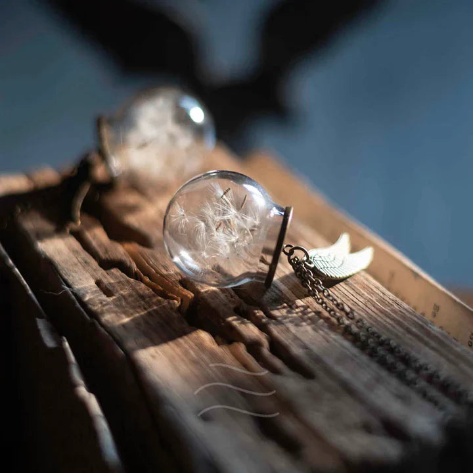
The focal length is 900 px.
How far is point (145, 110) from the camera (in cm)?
22.8
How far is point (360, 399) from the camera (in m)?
0.163
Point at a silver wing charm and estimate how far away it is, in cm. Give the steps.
Location: (340, 259)
Edges: (313, 262), (372, 255)
Span in the image = √((372 − 313)² + (262 − 255)²) = 59 px
Actual span ≈ 1.4 cm
Distance from the camera = focal length × actual span ÷ span in the image = 900 × 1.4 ÷ 59 = 21.4 cm
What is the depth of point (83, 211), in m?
0.232
